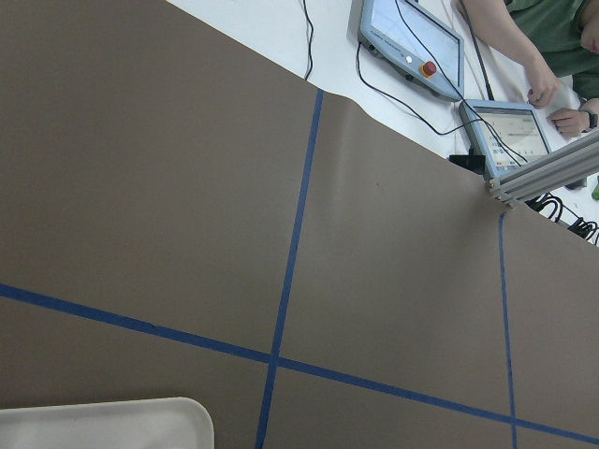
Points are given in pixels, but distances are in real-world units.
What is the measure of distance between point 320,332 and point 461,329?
9.76 inches

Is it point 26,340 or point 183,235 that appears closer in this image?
point 26,340

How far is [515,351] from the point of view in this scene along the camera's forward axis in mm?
684

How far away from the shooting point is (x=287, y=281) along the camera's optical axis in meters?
0.513

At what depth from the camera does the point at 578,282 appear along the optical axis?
850 millimetres

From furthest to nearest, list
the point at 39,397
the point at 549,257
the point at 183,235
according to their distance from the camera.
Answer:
the point at 549,257, the point at 183,235, the point at 39,397

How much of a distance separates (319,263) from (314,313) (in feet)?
0.212

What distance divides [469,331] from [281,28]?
61.5 centimetres

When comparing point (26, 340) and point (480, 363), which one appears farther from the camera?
point (480, 363)

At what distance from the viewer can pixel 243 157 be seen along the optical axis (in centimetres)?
53.8

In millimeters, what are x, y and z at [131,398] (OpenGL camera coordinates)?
(-151, -153, -390)

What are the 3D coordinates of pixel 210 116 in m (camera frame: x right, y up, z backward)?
(-0.110, 0.135, -0.532)

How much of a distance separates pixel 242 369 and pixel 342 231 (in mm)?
225

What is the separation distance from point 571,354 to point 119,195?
775 mm

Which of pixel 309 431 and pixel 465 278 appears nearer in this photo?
pixel 309 431

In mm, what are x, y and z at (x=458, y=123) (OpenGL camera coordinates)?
(363, 237, -1000)

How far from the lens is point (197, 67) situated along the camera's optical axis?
545 mm

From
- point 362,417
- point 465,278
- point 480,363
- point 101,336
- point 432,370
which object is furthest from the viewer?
point 465,278

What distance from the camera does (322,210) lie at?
0.575 meters

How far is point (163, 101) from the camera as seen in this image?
1.657ft

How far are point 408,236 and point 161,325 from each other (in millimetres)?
378

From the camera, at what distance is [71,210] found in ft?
1.364

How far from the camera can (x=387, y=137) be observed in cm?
69.2
